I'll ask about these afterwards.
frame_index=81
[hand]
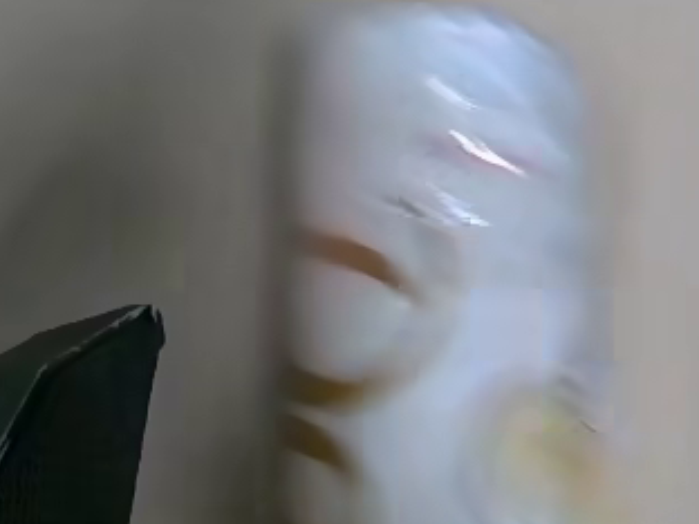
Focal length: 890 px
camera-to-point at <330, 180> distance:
14.7 cm
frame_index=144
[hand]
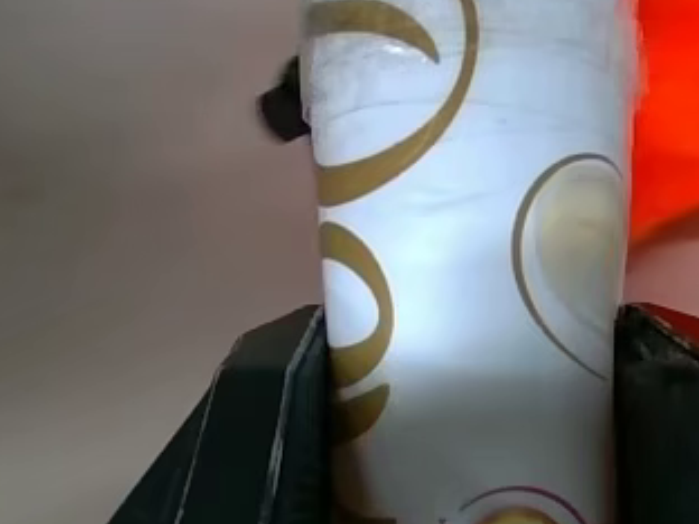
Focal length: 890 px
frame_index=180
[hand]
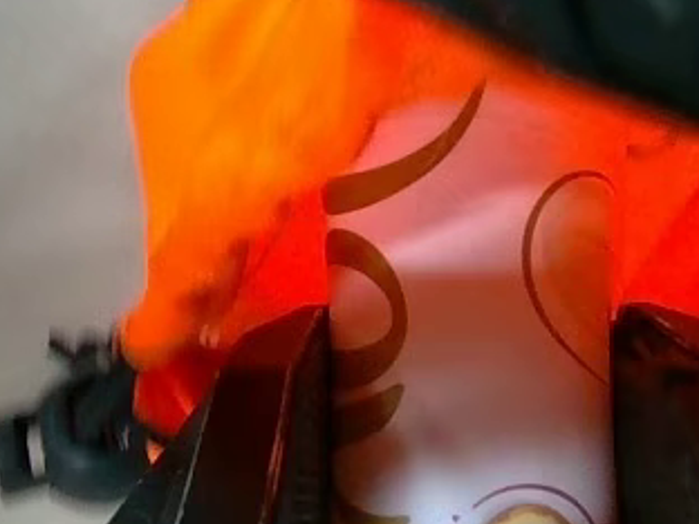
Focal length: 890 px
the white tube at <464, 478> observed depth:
8.1 cm
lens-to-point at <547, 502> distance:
8.0 cm
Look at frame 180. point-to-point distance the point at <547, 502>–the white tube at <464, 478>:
0.8 cm
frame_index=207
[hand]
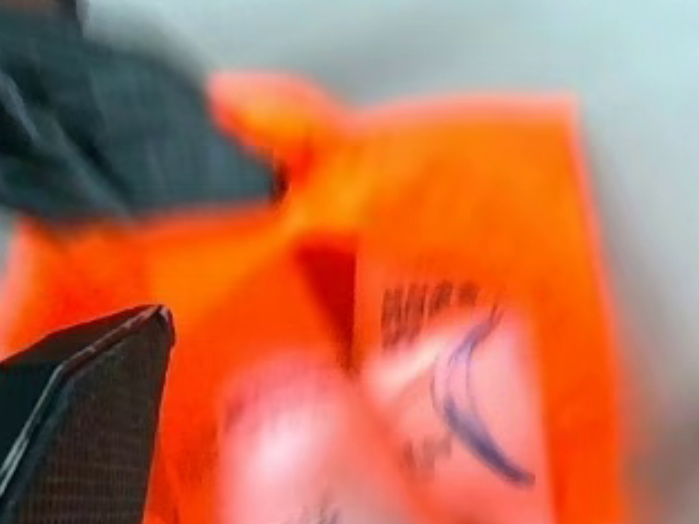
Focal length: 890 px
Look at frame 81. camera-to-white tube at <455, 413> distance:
13.9 cm
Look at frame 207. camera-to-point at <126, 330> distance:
9.1 cm
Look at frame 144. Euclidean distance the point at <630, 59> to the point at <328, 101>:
3.3 cm
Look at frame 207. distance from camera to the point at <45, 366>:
7.7 cm
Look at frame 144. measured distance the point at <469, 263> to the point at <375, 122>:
1.7 cm
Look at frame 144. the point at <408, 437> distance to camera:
7.9 cm
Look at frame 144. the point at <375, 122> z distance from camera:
8.5 cm
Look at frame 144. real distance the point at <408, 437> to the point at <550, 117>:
3.3 cm
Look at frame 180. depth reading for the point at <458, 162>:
8.4 cm
